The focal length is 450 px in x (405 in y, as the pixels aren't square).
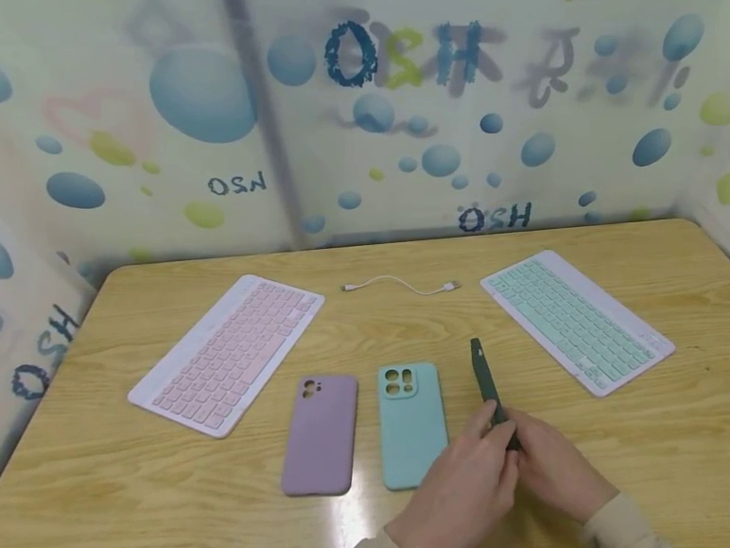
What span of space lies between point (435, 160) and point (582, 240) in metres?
0.31

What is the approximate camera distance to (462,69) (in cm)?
56.1

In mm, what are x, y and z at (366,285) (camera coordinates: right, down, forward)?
(3, 20, 691)

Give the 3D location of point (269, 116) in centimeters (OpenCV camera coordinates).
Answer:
(-12.2, -22.7, 58.8)

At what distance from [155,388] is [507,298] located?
0.48 meters

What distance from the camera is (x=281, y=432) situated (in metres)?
0.54

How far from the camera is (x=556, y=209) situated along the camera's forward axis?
742 millimetres

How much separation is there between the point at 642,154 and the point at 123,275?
849mm

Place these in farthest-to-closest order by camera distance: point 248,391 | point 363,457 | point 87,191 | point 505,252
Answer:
point 505,252, point 87,191, point 248,391, point 363,457

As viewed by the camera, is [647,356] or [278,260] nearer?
[647,356]

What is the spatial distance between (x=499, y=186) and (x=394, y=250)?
0.21 meters

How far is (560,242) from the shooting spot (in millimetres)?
742

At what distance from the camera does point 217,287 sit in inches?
28.09

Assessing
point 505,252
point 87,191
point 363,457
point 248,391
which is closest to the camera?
point 363,457

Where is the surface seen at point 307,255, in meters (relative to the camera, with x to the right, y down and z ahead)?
(-0.094, -0.034, 0.766)

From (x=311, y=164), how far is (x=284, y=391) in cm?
35.0

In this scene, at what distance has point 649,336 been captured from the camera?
569 millimetres

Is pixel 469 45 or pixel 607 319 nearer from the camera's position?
pixel 469 45

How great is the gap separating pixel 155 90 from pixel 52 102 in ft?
0.40

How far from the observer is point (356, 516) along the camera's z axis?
0.47 m

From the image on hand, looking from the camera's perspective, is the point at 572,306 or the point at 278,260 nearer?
the point at 572,306

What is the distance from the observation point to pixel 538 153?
65.8cm

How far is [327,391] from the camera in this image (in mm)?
568
